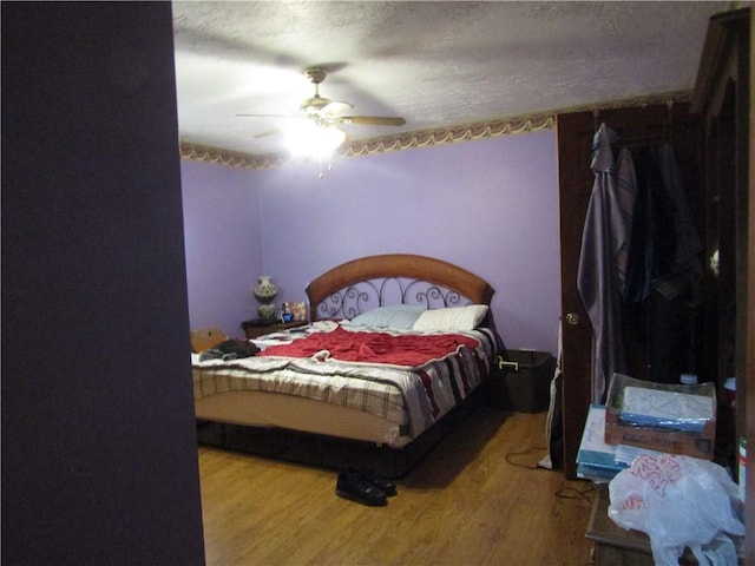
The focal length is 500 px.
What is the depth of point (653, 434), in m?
1.44
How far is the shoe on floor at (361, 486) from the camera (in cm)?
271.7
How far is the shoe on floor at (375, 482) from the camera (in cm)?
280.7
